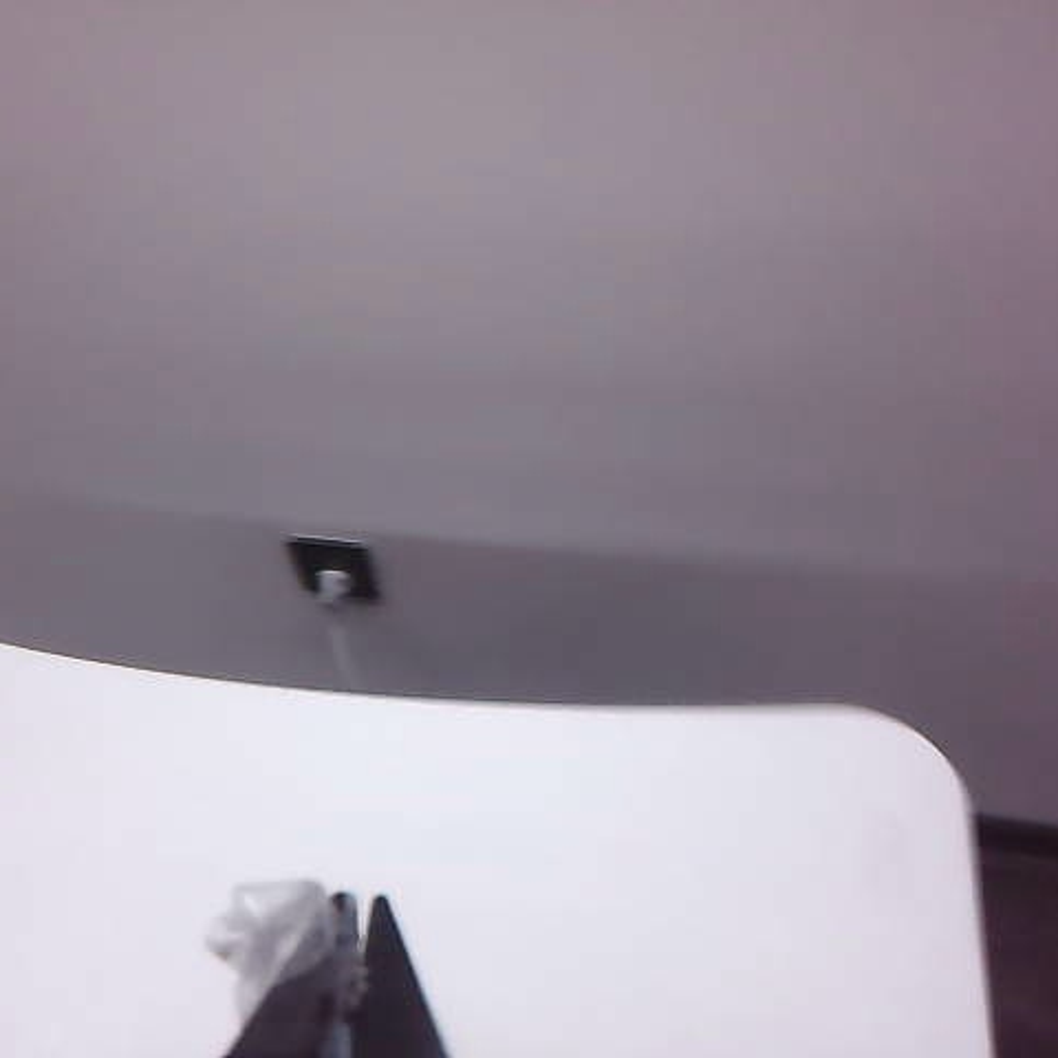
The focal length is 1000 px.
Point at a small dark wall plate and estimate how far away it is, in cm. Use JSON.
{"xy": [314, 552], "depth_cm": 102.0}
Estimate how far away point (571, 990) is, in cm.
43.6
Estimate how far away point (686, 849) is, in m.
0.472
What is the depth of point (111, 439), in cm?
97.8
